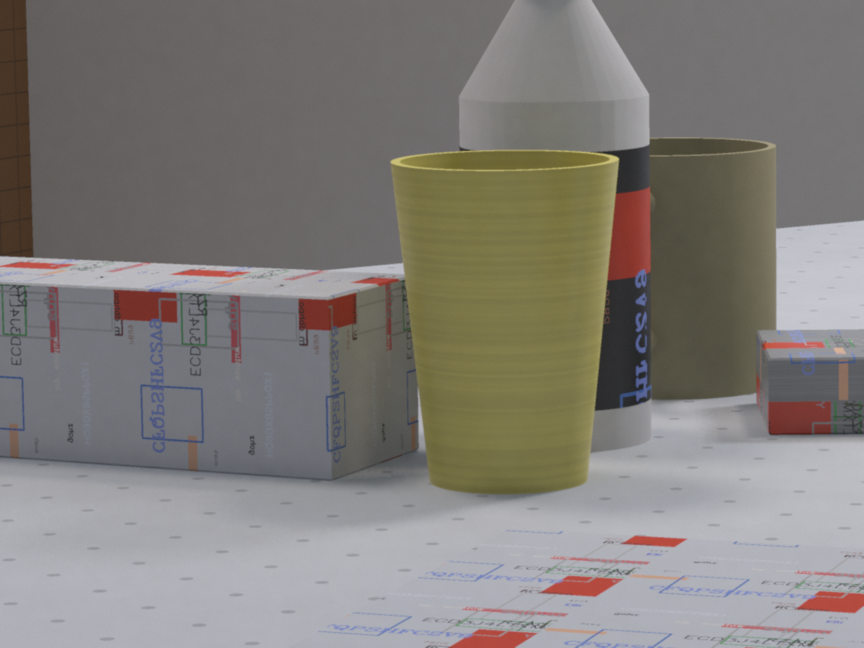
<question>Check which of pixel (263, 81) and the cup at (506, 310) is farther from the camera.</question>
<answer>Probably pixel (263, 81).</answer>
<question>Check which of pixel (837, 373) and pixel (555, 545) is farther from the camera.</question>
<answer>Probably pixel (837, 373).</answer>
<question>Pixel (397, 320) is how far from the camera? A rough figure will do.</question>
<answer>4 feet, roughly.</answer>
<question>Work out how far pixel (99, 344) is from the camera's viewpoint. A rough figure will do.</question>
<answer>4 feet, roughly.</answer>
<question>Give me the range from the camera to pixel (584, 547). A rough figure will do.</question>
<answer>Around 4 feet.</answer>
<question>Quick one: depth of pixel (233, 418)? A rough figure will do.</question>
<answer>Looks like 4 feet.</answer>
